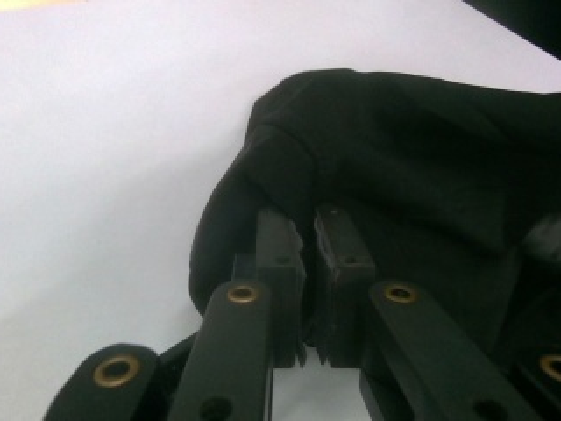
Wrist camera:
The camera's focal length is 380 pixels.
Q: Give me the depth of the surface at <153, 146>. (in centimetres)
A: 21.2
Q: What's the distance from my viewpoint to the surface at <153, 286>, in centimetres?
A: 16.4
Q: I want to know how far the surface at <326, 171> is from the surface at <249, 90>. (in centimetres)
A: 13.2
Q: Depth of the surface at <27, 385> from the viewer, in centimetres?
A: 13.1
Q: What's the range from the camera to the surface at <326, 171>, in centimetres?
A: 15.6
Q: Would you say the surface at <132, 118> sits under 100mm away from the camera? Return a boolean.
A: False
